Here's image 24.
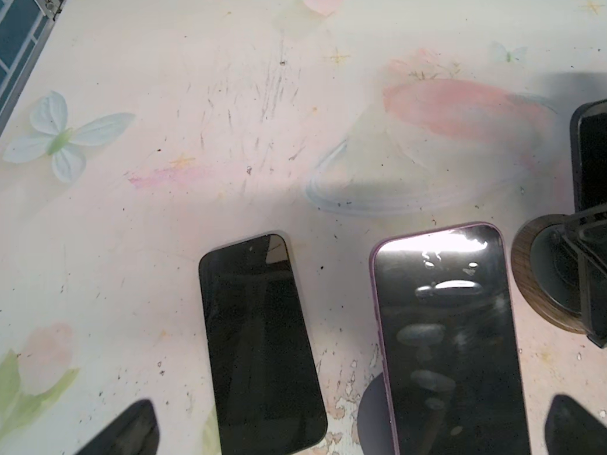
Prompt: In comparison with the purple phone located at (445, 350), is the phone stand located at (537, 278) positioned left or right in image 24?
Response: right

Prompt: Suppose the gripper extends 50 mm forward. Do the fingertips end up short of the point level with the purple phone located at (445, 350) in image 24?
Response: yes

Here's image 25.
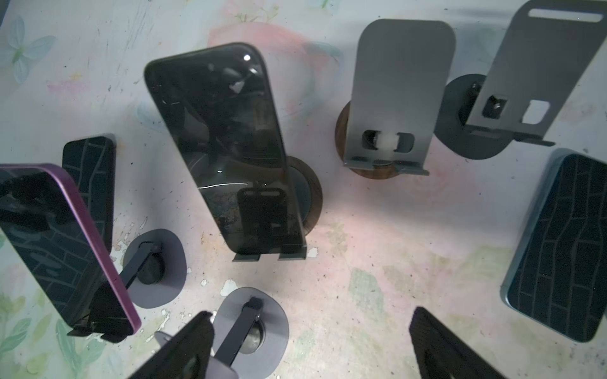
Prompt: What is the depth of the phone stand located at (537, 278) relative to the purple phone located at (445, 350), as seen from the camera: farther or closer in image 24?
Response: farther

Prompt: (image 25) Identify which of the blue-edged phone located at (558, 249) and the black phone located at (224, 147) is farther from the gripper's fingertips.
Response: blue-edged phone

